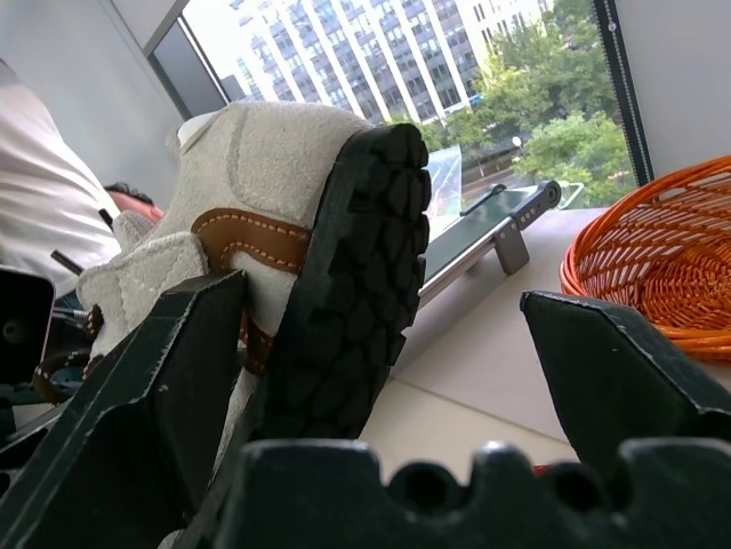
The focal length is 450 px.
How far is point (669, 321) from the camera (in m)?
0.336
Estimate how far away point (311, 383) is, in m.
0.097
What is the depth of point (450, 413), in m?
0.358
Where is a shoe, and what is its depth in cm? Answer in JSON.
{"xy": [303, 197], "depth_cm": 10.4}
